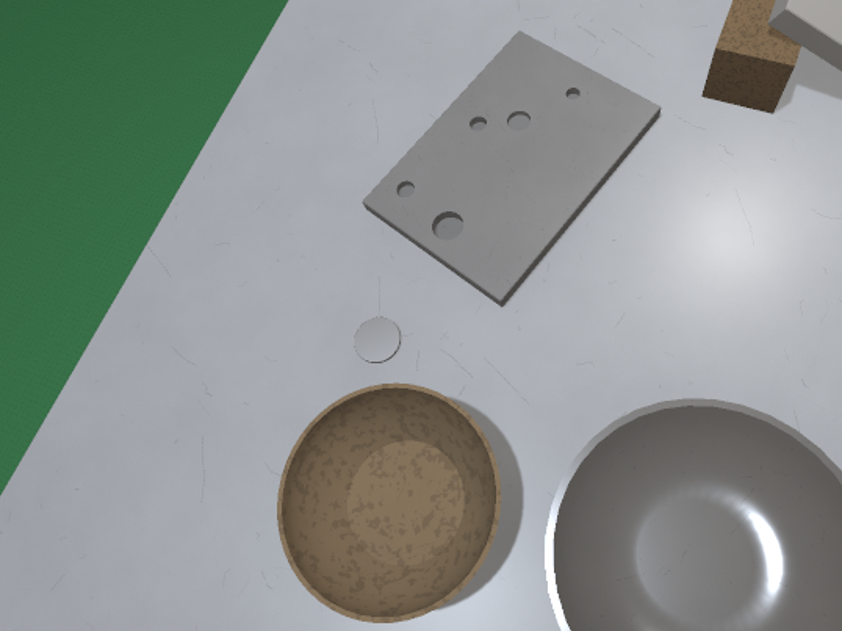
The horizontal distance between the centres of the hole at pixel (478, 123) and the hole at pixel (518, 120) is 0.9 in.
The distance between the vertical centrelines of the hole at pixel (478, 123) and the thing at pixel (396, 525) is 7.7 in.
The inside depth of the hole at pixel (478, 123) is 0.2 in.
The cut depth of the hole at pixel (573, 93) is 0.2 in.
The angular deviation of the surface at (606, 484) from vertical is 46°.
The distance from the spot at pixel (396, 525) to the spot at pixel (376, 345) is 3.3 in.
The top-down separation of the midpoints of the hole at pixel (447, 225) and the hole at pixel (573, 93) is 3.9 in.
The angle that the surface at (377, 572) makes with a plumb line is 42°.
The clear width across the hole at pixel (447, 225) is 0.6 in.
